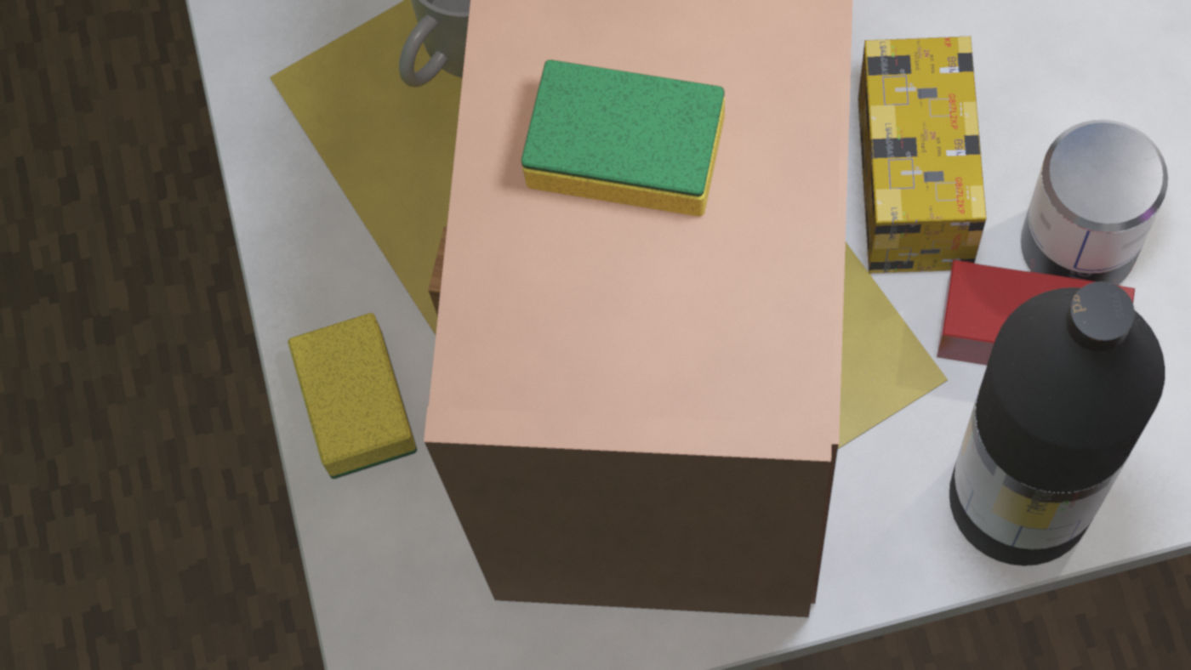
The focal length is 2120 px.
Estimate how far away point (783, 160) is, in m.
1.042
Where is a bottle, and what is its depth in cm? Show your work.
Position in the image: (1054, 422)
Endpoints: (981, 385), (1127, 458)
Size in the image = √((1127 - 981)² + (458 - 385)²) = 163 px
True size ≈ 8.5 cm
Depth = focal length × true size / size in the image = 2120 × 8.5 / 163 = 110.6 cm
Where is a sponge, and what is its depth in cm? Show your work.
Position in the image: (623, 137)
Endpoints: (530, 121), (717, 152)
Size in the image = √((717 - 530)² + (152 - 121)²) = 190 px
True size ≈ 9.1 cm
Depth = focal length × true size / size in the image = 2120 × 9.1 / 190 = 101.5 cm
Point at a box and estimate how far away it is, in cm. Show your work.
Position in the image: (920, 154)
Endpoints: (914, 38), (929, 270)
Size in the image = √((929 - 914)² + (270 - 38)²) = 232 px
True size ≈ 14.6 cm
Depth = focal length × true size / size in the image = 2120 × 14.6 / 232 = 133.4 cm
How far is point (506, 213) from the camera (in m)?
1.041
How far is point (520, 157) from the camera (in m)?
1.052
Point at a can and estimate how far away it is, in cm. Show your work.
Position in the image: (1094, 202)
Endpoints: (1036, 184), (1154, 221)
Size in the image = √((1154 - 1036)² + (221 - 184)²) = 124 px
True size ≈ 7.1 cm
Depth = focal length × true size / size in the image = 2120 × 7.1 / 124 = 121.4 cm
